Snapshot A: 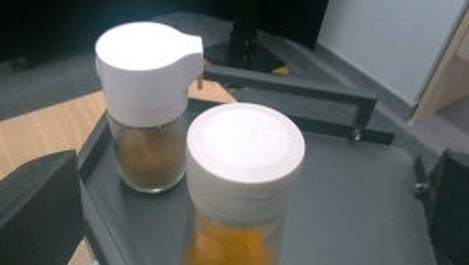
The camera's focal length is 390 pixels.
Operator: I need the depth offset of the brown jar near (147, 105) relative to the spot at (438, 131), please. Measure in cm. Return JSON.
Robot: {"value_cm": -144.1}
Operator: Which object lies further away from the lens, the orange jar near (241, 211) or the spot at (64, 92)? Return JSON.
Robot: {"value": "spot at (64, 92)"}
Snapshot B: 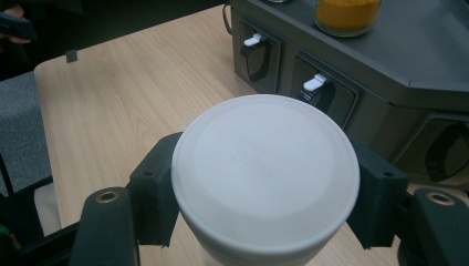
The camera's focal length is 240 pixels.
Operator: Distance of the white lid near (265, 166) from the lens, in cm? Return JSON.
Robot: {"value_cm": 7.6}
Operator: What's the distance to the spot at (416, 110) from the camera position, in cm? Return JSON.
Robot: {"value_cm": 25.1}
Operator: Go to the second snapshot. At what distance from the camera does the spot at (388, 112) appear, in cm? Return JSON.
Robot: {"value_cm": 25.8}
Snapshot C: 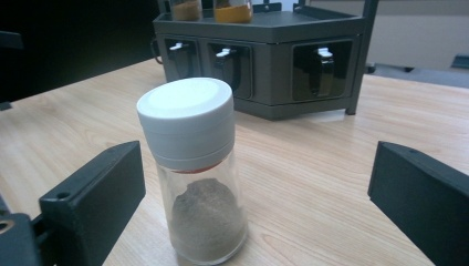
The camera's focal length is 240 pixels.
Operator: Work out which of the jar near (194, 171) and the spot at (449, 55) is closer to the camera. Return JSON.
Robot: {"value": "jar near (194, 171)"}
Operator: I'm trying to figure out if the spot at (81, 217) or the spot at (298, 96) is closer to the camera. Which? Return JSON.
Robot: {"value": "spot at (81, 217)"}
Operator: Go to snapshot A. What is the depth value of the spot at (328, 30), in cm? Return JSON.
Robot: {"value_cm": 198.8}
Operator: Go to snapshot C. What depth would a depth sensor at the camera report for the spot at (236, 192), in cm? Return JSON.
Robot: {"value_cm": 18.9}
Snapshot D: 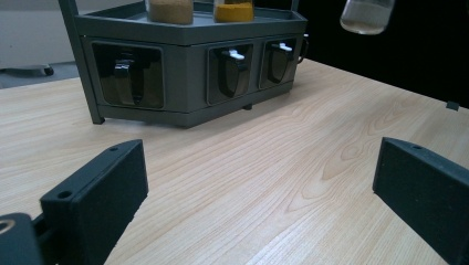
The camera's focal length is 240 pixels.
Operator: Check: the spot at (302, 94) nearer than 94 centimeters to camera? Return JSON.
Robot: {"value": true}
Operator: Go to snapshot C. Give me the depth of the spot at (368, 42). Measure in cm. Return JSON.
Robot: {"value_cm": 33.8}
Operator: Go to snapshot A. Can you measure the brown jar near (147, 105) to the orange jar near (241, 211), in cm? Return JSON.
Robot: {"value_cm": 11.6}
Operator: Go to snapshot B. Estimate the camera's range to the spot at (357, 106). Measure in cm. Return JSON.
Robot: {"value_cm": 28.7}
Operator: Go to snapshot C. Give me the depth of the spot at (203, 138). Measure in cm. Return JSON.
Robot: {"value_cm": 13.9}
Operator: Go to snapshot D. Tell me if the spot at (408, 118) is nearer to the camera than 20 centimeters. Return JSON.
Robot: {"value": false}
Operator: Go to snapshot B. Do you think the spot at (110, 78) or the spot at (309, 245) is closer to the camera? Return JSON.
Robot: {"value": "spot at (309, 245)"}
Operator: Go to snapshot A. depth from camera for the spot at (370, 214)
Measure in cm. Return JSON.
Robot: {"value_cm": 34.7}
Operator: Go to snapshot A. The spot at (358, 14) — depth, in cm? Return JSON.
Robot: {"value_cm": 178.7}
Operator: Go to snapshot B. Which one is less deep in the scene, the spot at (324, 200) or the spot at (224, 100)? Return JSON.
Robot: {"value": "spot at (324, 200)"}
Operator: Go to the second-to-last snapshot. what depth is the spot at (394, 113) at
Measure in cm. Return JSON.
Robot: {"value_cm": 39.2}
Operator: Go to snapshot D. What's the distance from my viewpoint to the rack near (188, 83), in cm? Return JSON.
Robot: {"value_cm": 34.7}
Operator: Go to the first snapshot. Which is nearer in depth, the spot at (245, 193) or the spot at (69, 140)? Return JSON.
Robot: {"value": "spot at (245, 193)"}
